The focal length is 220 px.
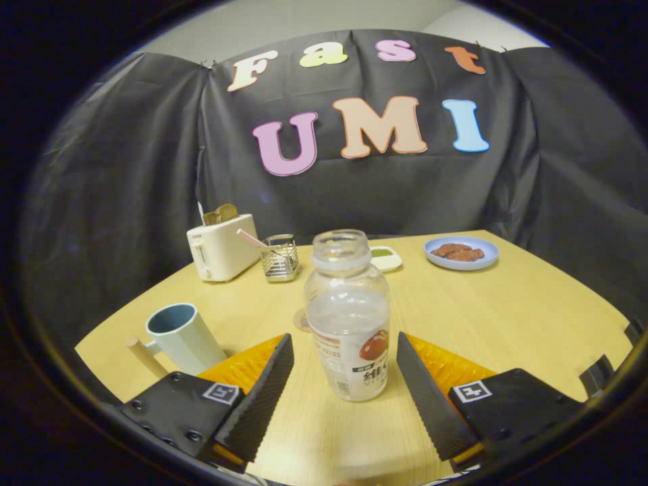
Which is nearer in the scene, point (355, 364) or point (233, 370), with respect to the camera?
point (233, 370)

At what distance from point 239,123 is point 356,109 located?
1.781ft

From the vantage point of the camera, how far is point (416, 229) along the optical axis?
78.0 cm

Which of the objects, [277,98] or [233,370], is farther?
[277,98]

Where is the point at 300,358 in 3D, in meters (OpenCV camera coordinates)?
(-0.033, 0.159, 0.234)

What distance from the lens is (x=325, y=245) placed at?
5.52 inches

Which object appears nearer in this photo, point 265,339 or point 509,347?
point 509,347

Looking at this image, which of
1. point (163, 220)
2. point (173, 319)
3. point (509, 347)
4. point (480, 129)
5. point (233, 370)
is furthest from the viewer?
point (163, 220)

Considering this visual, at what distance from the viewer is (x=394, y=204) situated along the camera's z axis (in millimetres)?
779

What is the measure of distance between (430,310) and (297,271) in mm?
296

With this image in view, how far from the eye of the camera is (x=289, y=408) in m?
0.158

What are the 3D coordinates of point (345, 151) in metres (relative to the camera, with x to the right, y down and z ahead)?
(0.071, -0.397, 0.769)

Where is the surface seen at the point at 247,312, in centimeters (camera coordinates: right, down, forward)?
(-13.7, 13.7, 35.4)

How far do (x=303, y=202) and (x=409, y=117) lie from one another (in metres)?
0.571

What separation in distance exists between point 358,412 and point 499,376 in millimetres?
152

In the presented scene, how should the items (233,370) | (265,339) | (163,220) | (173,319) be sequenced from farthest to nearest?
(163,220), (265,339), (173,319), (233,370)

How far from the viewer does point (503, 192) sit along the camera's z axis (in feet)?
2.034

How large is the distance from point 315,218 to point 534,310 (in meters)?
0.795

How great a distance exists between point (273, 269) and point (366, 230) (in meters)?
0.476

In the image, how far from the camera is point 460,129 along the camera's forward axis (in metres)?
0.621

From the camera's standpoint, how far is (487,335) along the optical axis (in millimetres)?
201

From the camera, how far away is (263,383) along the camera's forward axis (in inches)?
3.15

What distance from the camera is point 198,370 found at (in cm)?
16.8
